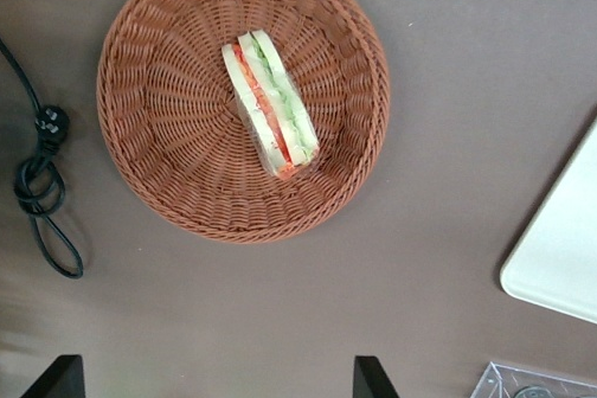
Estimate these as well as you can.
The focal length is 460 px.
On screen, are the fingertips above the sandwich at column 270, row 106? no
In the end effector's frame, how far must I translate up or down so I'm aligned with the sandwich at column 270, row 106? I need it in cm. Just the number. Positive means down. -10.8
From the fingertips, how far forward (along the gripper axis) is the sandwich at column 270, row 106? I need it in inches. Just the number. 10.9
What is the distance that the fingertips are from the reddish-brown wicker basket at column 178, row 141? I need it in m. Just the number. 0.388
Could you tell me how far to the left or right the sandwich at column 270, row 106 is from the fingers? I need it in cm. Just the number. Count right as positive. 2.6
